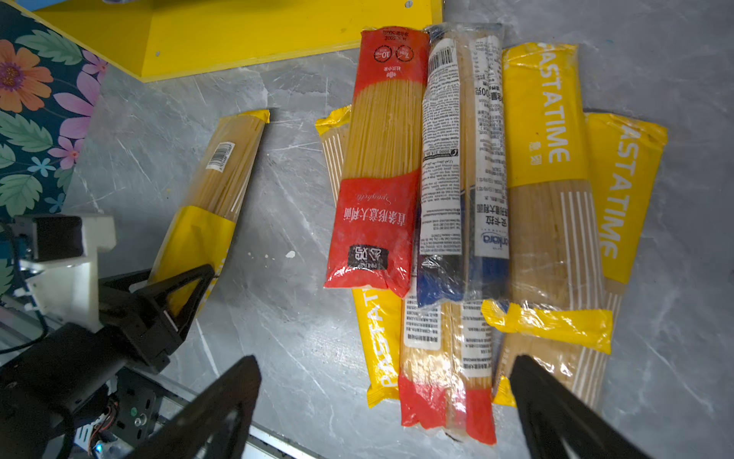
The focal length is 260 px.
If this photo were flipped left to right, which half would the yellow pack at 546,157 appear in, right or left? Answer: Left.
Turn the picture a quarter turn counterclockwise: would the red-ended pack at 371,252 be below or above the yellow pack at 546,157? Answer: Below.
Counting pixel rows from the top of the image, which of the yellow pack at 546,157 or the red-ended pack at 371,252 has the lower row index? Answer: The yellow pack.
